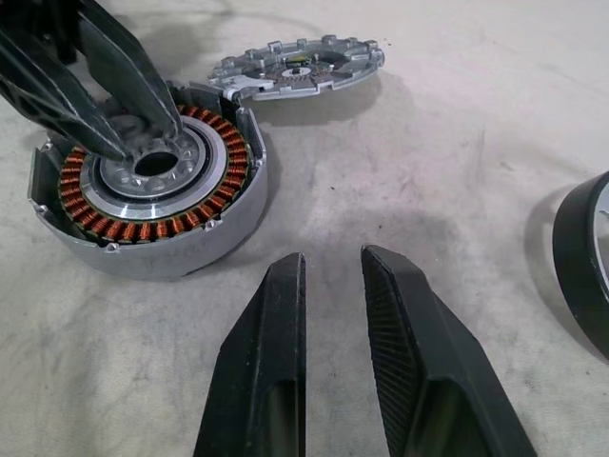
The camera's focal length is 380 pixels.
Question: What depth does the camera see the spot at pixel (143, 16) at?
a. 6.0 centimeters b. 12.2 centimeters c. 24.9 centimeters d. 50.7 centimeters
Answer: c

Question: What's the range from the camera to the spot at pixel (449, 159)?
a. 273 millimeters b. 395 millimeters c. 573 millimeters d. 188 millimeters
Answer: d

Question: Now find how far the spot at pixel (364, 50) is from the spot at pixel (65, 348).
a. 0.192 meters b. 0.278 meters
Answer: a

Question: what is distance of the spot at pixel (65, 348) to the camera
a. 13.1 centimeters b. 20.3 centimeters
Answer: a

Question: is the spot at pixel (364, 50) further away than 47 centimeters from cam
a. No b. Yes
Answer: a

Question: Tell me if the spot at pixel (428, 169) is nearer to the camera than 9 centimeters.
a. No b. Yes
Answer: a

